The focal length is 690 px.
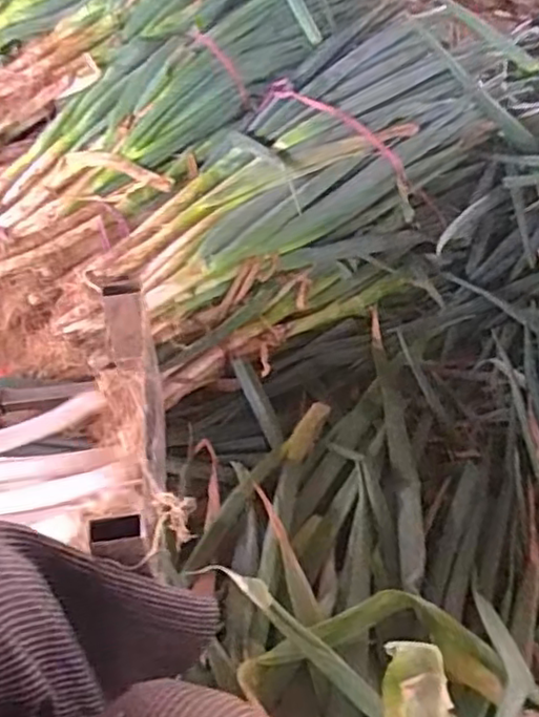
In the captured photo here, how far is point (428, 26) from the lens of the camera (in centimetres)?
121.0

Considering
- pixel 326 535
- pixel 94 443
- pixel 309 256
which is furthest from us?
pixel 309 256

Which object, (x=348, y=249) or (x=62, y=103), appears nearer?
(x=348, y=249)

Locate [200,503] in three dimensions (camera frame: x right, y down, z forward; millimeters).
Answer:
(-93, 194, 923)

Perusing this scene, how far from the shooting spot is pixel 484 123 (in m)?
1.259

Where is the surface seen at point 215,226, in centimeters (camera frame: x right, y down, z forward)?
(-7.8, -19.1, 100.2)

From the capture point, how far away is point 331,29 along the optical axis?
47.86 inches

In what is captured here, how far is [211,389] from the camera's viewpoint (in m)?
1.036

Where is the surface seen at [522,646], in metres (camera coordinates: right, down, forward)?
(0.266, 0.303, 0.735)

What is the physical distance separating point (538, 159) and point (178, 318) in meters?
0.679

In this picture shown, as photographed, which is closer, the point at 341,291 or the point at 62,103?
the point at 341,291

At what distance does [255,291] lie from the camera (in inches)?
41.30

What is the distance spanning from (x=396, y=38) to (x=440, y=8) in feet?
0.487

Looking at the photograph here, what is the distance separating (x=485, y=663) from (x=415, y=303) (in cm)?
60.6

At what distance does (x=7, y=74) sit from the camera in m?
1.214

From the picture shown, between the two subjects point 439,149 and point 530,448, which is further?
point 439,149

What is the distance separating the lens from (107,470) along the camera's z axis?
0.640 metres

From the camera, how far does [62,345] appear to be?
3.068ft

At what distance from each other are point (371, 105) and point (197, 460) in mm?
620

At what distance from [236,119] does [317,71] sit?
160mm

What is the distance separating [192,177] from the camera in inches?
43.86

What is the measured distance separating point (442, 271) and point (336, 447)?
14.74 inches

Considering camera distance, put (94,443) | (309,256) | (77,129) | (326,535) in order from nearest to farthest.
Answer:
(94,443) < (326,535) < (309,256) < (77,129)
